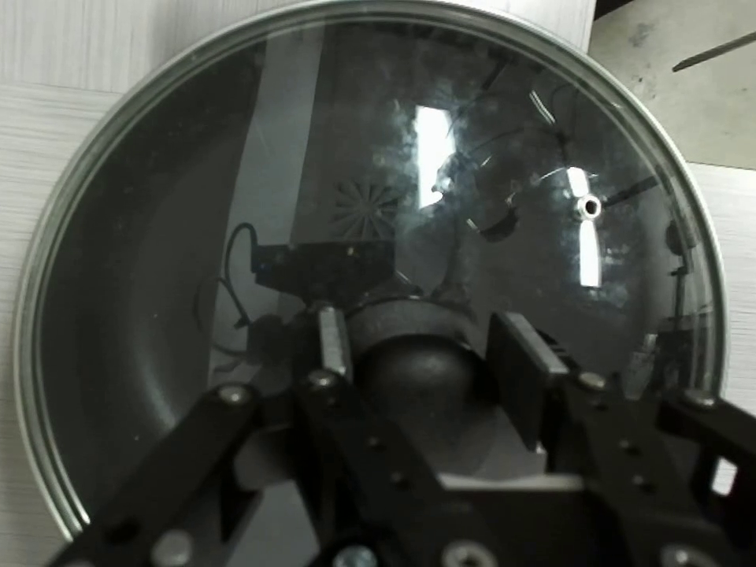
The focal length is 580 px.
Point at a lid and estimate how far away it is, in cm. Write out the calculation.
Position in the image: (381, 148)
Endpoints: (20, 306), (680, 158)
Apparent span = √((680 - 20)² + (306 - 158)²) = 676 px
Physical span ≈ 24.4 cm
Distance = focal length × physical span / apparent span = 580 × 24.4 / 676 = 20.9 cm
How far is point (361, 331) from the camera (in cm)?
17.4
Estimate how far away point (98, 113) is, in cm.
30.1
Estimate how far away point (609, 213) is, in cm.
21.0
